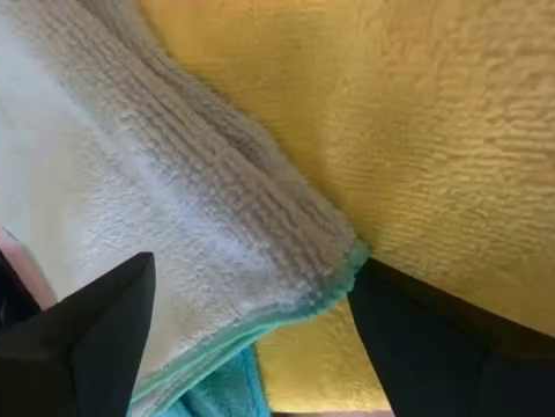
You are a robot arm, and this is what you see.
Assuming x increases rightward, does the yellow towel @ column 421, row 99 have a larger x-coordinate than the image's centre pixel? yes
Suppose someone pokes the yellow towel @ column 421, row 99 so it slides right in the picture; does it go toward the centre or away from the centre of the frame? away from the centre
